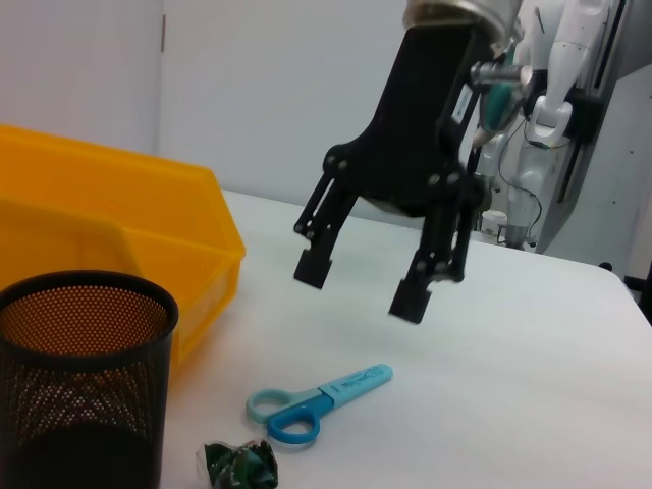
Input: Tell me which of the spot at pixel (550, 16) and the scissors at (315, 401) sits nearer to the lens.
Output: scissors at (315, 401)
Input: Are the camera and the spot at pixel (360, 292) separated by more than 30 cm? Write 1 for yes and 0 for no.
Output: 1
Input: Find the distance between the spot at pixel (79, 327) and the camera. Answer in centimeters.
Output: 32.9
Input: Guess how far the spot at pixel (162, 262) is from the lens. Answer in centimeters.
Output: 48.8
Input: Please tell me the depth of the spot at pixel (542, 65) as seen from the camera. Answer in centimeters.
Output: 183.7
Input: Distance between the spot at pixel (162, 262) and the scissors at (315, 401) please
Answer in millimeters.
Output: 169
